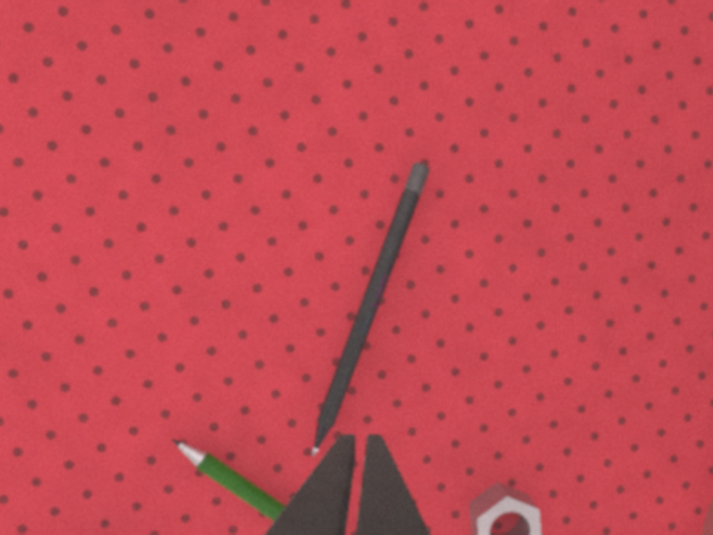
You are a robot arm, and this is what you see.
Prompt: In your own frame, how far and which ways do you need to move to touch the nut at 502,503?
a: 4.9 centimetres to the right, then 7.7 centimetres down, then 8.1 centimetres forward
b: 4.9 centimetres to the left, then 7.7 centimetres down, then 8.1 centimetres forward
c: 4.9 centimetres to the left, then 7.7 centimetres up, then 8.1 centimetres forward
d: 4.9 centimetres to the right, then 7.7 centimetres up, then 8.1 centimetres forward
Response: a

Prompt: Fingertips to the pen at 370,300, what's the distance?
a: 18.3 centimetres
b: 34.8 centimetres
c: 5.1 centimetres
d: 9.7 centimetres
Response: d

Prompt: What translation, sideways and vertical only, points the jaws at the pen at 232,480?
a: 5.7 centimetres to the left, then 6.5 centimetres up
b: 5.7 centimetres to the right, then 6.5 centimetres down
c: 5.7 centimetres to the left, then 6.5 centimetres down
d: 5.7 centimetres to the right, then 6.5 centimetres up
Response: c

